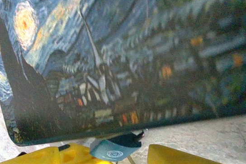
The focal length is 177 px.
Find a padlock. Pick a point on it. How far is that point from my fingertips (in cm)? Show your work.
Where the fingertips would meet: at (103, 154), depth ≈ 9.3 cm
Padlock: at (115, 146), depth ≈ 10.7 cm
Ahead = object depth − fingertip depth = 10.7 − 9.3 = 1.4 cm
Right of the fingertips ≈ 0.7 cm
Down from the fingertips ≈ 0.0 cm
Distance = √(ahead² + right² + down²) = √(1.4² + 0.7² + 0.0²) = 1.6 cm
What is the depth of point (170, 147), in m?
0.126
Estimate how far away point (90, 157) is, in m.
0.129
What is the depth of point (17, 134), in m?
0.115
